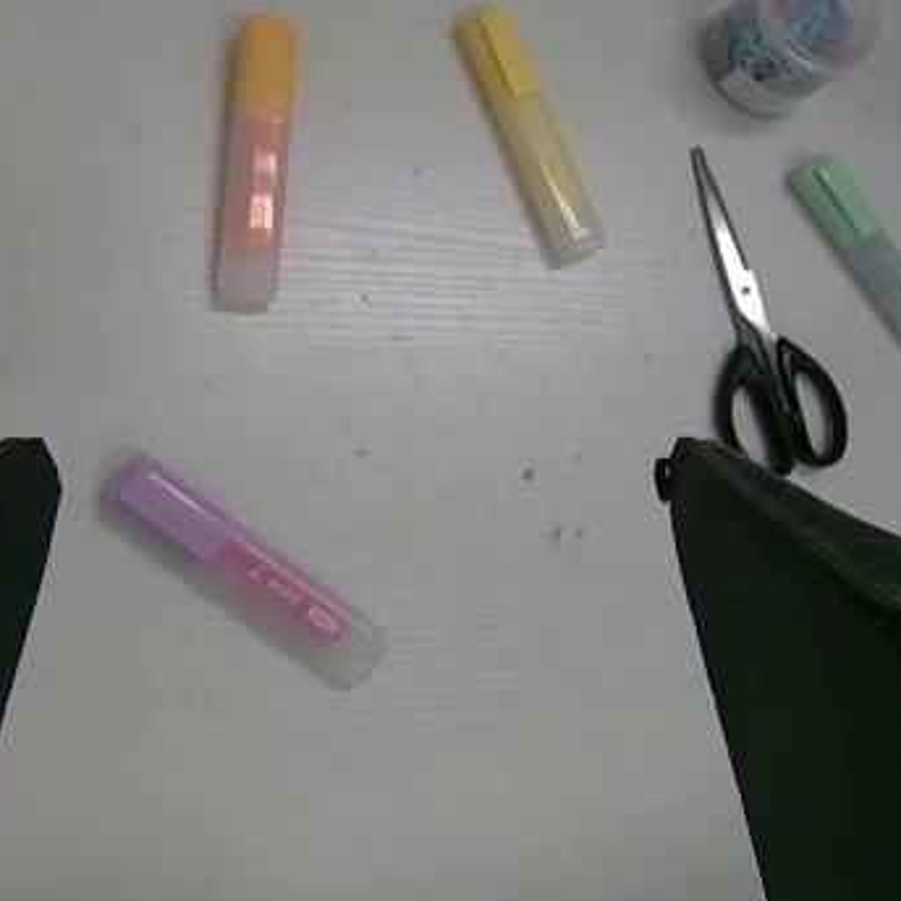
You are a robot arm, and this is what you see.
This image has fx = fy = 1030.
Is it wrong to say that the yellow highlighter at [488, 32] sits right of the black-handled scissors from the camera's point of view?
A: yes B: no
A
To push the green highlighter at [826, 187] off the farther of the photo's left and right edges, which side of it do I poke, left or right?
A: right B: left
A
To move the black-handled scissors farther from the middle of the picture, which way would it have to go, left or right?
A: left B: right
B
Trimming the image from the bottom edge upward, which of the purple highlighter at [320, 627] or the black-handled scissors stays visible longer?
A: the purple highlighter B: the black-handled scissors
B
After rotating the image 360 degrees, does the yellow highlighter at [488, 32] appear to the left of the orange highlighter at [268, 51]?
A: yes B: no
B
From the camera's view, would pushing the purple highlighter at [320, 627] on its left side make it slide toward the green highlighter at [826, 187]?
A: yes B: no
A
